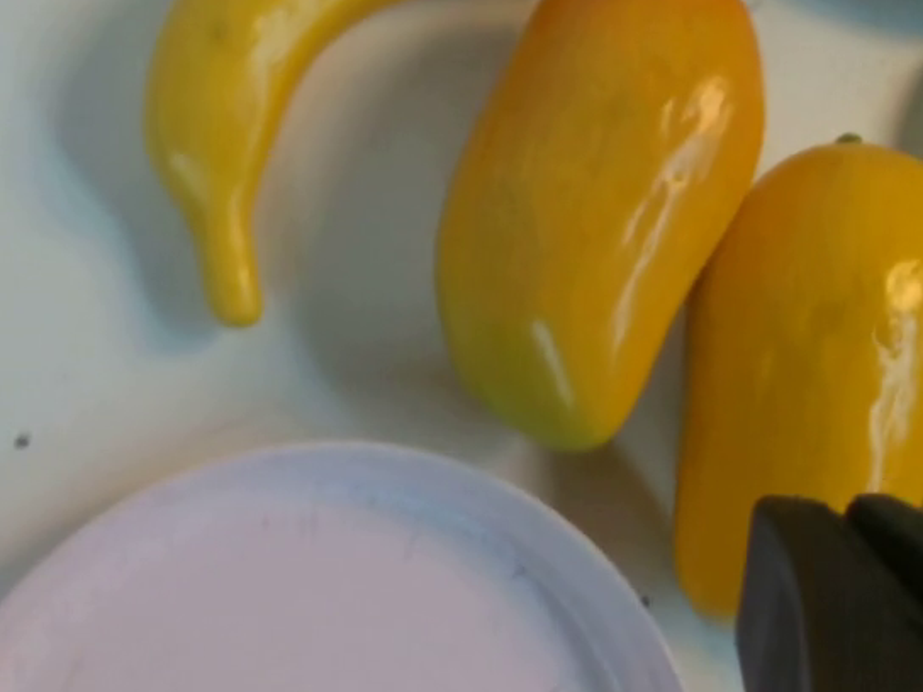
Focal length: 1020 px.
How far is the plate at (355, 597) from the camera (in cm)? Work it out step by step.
Actual span ~ 14.9 cm
Edge pixels: (9, 597), (637, 597)
Span in the image = 637 - 9 = 628 px
Distance from the camera = focal length * actual span / span in the image = 1020 * 14.9 / 628 = 24.2 cm
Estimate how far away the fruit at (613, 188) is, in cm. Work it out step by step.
Actual span ~ 6.1 cm
Edge pixels: (480, 118), (715, 243)
Span in the image = sqrt((715 - 480)**2 + (243 - 118)**2) = 266 px
Distance from the camera = focal length * actual span / span in the image = 1020 * 6.1 / 266 = 23.4 cm
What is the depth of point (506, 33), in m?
0.282
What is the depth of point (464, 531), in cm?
26.3
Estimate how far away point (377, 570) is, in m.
0.259
